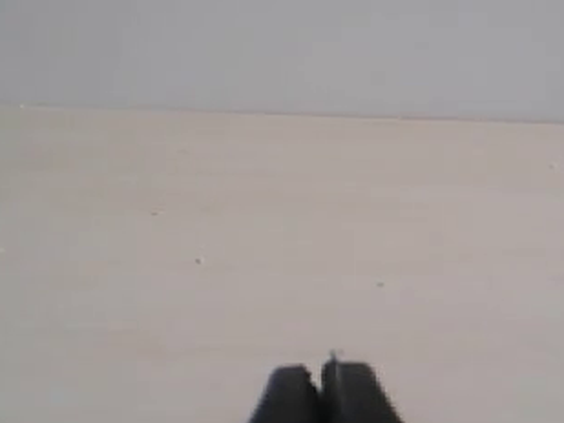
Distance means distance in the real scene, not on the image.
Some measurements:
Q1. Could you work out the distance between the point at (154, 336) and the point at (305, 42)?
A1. ~28.7 cm

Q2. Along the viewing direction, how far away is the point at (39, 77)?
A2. ~68.8 cm

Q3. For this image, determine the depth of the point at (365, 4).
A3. ~64.4 cm

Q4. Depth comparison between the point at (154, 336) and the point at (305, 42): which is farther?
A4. the point at (305, 42)

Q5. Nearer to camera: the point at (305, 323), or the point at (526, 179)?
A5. the point at (305, 323)

